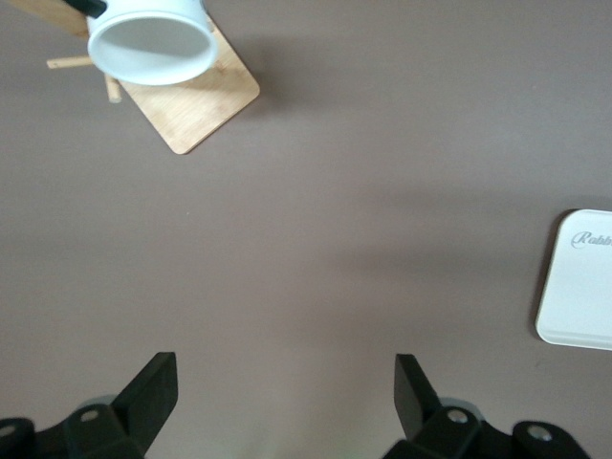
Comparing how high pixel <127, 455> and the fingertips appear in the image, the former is lower.
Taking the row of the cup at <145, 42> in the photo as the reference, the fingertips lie below it.
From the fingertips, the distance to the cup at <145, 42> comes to 29.2 cm.
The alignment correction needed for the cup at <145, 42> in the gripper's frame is 12.6 cm left and 20.8 cm up.
